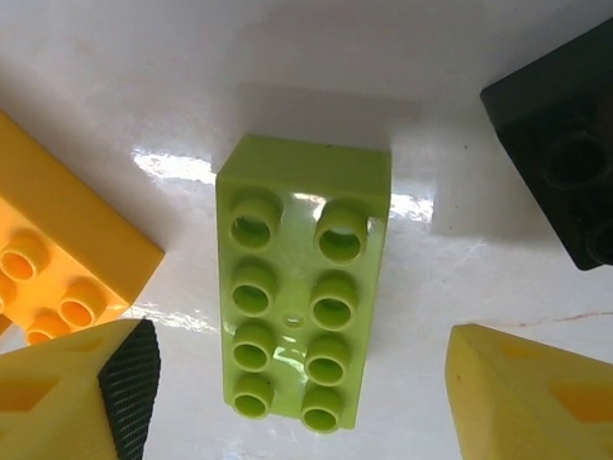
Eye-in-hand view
Query: If a robot sorting these two by position mixed up its rule and ordered them right-to-left instead of left-to-right, which comes first, the black brick at (600,133) or the orange brick at (18,228)?
Result: the black brick
Query: A tight bounding box around the lime two-by-four brick at (298,297) must grow to also include the black brick at (600,133). Which side edge has to be pushed outward, the left or right one?
Result: right
Query: If a spotlight sweeping sideways lit the orange brick at (18,228) first and then the lime two-by-four brick at (298,297), which way was it moving, left or right?
Result: right
